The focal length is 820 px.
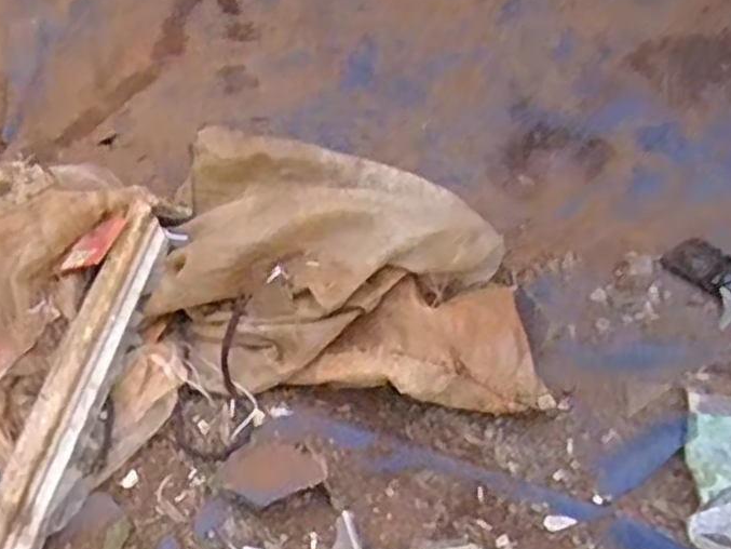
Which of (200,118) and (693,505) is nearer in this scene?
(693,505)

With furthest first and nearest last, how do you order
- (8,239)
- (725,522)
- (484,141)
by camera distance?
(484,141) → (8,239) → (725,522)

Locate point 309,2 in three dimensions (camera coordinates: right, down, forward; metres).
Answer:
(-0.078, -0.361, 1.142)

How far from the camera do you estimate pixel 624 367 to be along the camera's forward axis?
737 millimetres

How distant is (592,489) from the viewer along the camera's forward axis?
2.107ft

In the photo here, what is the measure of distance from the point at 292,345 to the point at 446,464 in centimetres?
15.7

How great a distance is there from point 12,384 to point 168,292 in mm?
164

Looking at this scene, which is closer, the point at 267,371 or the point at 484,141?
the point at 267,371

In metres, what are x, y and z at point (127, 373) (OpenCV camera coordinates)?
(-0.210, 0.087, 0.706)

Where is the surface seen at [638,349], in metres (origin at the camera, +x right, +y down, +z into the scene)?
(0.237, 0.067, 0.746)

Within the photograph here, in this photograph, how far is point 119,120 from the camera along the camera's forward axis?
970mm

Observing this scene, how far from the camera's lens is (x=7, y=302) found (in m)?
0.724

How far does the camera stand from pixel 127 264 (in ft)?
2.407

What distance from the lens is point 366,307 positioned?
0.674 meters

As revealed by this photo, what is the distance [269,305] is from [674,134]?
1.690ft

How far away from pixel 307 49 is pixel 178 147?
0.741ft

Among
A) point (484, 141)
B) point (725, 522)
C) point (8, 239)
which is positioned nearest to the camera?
point (725, 522)

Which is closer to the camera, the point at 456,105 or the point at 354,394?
the point at 354,394

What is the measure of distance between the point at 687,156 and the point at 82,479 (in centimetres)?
67.6

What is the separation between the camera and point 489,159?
0.925 m

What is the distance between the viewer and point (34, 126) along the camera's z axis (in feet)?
3.248

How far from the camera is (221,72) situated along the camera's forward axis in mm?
1035

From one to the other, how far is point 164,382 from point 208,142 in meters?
0.255
